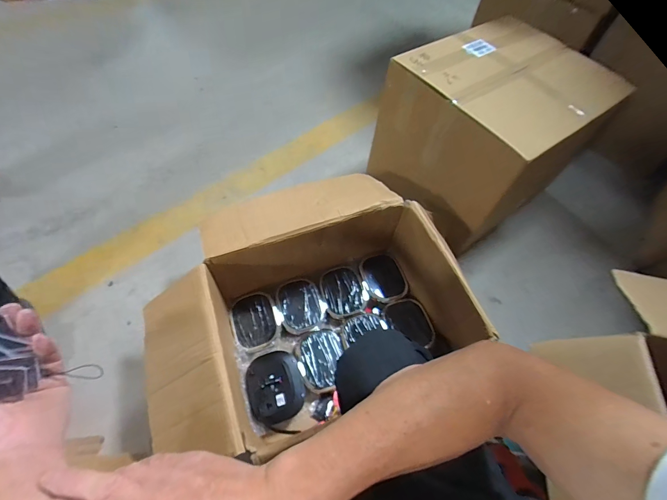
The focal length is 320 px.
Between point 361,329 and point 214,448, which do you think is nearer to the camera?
point 214,448

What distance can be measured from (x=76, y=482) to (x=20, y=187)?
1107mm

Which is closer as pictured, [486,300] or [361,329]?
[361,329]

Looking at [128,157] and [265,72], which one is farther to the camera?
[265,72]

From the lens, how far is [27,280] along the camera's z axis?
0.804m

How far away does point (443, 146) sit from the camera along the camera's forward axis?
75.3 centimetres

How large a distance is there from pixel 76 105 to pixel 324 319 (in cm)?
118.3

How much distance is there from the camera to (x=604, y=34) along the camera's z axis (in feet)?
3.284

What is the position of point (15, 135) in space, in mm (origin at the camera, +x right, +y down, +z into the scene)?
(-1014, -366, 1033)

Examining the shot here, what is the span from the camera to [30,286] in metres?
0.806

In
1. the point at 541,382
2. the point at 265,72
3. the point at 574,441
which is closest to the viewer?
the point at 574,441

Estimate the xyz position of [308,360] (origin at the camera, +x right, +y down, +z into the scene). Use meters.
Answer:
(-0.055, 0.250, 0.729)

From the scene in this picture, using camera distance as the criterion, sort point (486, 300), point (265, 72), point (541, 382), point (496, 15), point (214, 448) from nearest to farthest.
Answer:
point (541, 382) < point (214, 448) < point (486, 300) < point (496, 15) < point (265, 72)

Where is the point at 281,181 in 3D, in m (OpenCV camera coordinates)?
(-0.168, -0.222, 1.058)

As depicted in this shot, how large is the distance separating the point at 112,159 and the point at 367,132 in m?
0.886

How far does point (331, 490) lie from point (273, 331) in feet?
1.673

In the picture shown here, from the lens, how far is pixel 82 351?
722 millimetres

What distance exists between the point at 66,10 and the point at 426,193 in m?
1.563

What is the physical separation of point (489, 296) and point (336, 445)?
700mm

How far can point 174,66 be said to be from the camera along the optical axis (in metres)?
1.311

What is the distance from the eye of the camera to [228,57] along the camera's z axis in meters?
1.392

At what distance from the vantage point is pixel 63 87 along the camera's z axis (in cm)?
115.0

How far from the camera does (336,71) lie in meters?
1.428
